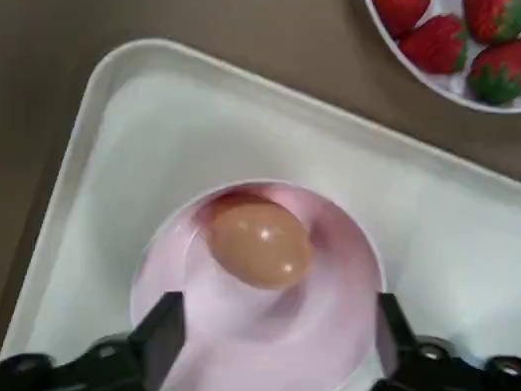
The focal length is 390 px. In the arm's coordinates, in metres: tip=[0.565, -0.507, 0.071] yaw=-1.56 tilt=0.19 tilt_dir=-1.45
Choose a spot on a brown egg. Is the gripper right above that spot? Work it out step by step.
Brown egg: at (258, 240)
Going straight down, the gripper lands at: (277, 292)
Error right in the picture ≈ -0.008 m
Error up in the picture ≈ 0.025 m
Picture right, in the arm's axes = (cos(yaw), sin(yaw)) = (cos(-1.56), sin(-1.56)) = (0.011, -1.000)
Picture up, in the arm's axes = (-sin(yaw), cos(yaw)) = (1.000, 0.011)
Move = error right × picture right + error up × picture up = -0.008 × (0.011, -1.000) + 0.025 × (1.000, 0.011) = (0.025, 0.008) m
Target = tip + move = (0.565, -0.507) + (0.025, 0.008) = (0.590, -0.499) m
Length of the move = √(0.025² + 0.008²) = 0.026 m
Lined up (within 0.02 m)? 0.026 ≥ 0.02, so no
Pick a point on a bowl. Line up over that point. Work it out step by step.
Bowl: at (266, 352)
Going straight down, the gripper lands at: (277, 292)
Error right in the picture ≈ -0.004 m
Error up in the picture ≈ -0.047 m
Picture right, in the arm's axes = (cos(yaw), sin(yaw)) = (cos(-1.56), sin(-1.56)) = (0.011, -1.000)
Picture up, in the arm's axes = (-sin(yaw), cos(yaw)) = (1.000, 0.011)
Move = error right × picture right + error up × picture up = -0.004 × (0.011, -1.000) + (-0.047) × (1.000, 0.011) = (-0.047, 0.003) m
Target = tip + move = (0.565, -0.507) + (-0.047, 0.003) = (0.518, -0.504) m
Length of the move = √((-0.047)² + 0.003²) = 0.047 m
Lined up before the move (within 0.02 m)? 0.047 ≥ 0.02, so no
